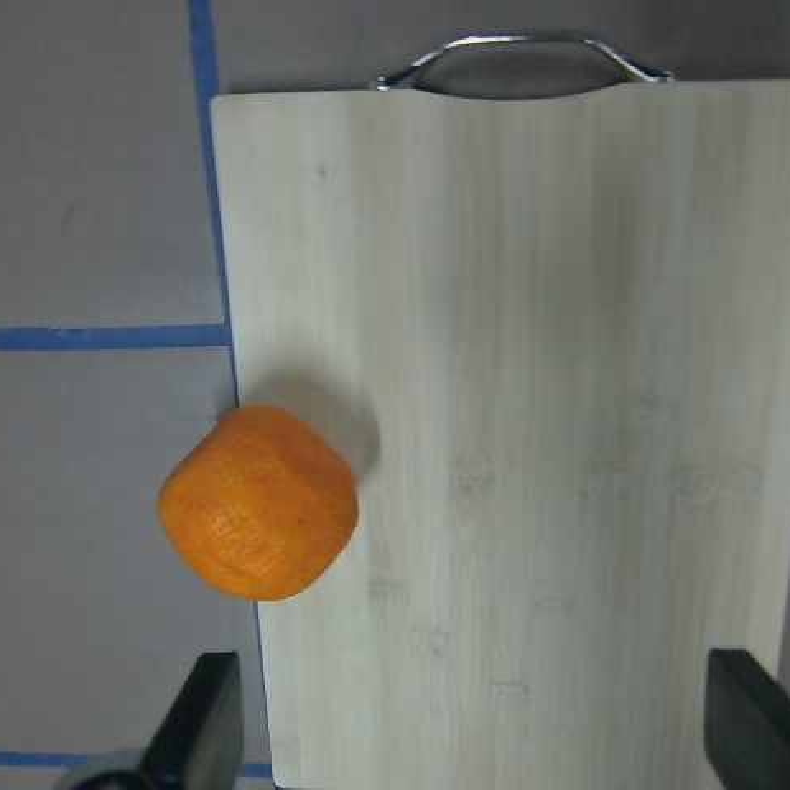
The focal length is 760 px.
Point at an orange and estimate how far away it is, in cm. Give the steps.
Pixel: (259, 511)
Edges: (198, 573), (323, 442)
Span in the image = sqrt((323 - 198)^2 + (573 - 442)^2) = 181 px
Real span ≈ 6.8 cm
Depth = focal length * real span / span in the image = 760 * 6.8 / 181 = 28.6 cm
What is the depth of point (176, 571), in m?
0.37
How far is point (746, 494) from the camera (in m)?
0.33
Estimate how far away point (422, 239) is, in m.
0.31
